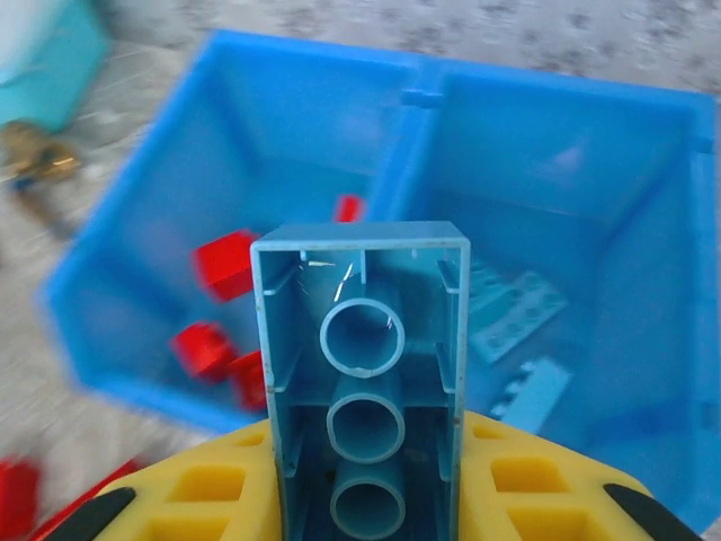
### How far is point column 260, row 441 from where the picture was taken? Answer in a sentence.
Along the camera's viewing axis, point column 260, row 441 is 80 mm out.

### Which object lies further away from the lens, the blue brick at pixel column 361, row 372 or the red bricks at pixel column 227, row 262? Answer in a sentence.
Between the blue brick at pixel column 361, row 372 and the red bricks at pixel column 227, row 262, the greater distance from the camera belongs to the red bricks.

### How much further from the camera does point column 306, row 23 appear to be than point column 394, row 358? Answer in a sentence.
Relative to the camera, point column 306, row 23 is deeper than point column 394, row 358 by 326 mm.

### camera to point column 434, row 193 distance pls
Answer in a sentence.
In this image, the depth of point column 434, row 193 is roughly 328 mm.

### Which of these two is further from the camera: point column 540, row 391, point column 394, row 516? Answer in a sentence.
Between point column 540, row 391 and point column 394, row 516, the greater distance from the camera belongs to point column 540, row 391.

